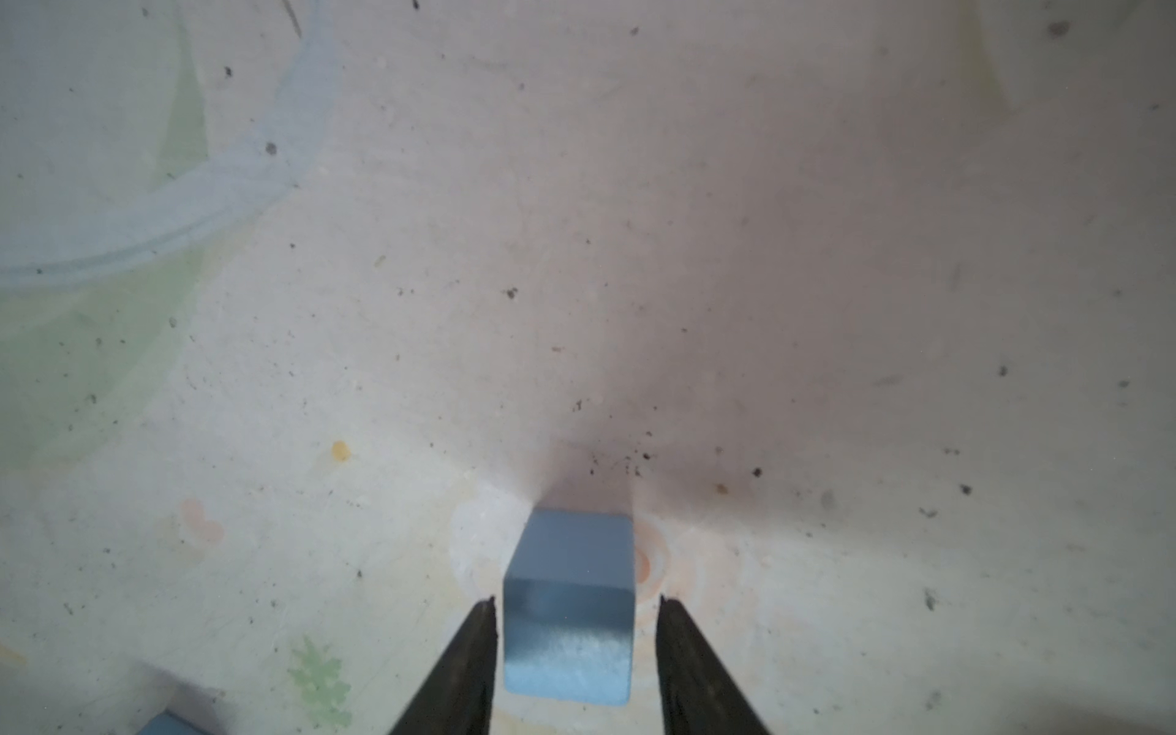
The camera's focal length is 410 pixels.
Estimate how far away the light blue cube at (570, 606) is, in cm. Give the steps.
Real size ~ 2.8 cm
Endpoints: (503, 602), (635, 611)
Size in the image = sqrt((635 - 503)**2 + (611 - 602)**2) = 132 px
Depth = focal length * real size / size in the image = 410 * 2.8 / 132 = 8.7 cm
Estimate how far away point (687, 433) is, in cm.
11.1
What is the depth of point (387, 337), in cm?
11.5
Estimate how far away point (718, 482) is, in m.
0.112
